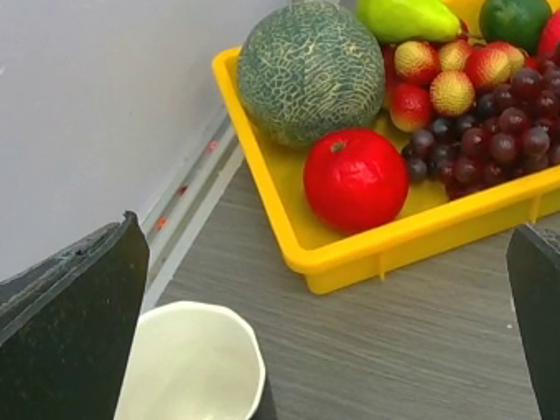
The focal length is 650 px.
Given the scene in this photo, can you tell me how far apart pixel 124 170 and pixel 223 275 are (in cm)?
12.8

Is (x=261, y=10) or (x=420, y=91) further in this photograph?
(x=261, y=10)

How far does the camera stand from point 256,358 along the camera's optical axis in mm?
323

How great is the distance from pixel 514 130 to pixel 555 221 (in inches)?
3.71

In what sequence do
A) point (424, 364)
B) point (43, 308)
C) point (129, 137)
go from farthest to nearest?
1. point (129, 137)
2. point (424, 364)
3. point (43, 308)

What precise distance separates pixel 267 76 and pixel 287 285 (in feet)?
0.505

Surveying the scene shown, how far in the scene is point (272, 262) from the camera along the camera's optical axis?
1.600 ft

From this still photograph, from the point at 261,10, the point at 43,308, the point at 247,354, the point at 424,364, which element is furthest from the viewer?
the point at 261,10

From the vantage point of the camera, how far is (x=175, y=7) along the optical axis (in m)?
0.551

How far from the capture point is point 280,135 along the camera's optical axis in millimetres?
501

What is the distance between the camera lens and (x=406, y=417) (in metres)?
0.399

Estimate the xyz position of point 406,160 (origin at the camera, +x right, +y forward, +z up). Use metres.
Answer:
(0.100, 0.505, 0.039)

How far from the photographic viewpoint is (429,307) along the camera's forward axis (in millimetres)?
445

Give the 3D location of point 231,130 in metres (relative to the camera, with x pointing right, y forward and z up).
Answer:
(-0.045, 0.619, 0.076)

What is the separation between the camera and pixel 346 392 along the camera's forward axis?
0.415 m

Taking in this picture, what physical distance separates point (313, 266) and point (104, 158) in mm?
198

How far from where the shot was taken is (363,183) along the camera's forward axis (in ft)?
1.450

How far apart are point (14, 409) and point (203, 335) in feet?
0.861

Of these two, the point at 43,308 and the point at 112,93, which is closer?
the point at 43,308

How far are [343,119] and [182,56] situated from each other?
179 millimetres

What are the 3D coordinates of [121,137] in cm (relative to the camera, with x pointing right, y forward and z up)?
(-12.4, 52.3, 5.8)

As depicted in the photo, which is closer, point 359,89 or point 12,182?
point 12,182

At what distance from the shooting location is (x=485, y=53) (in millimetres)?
497
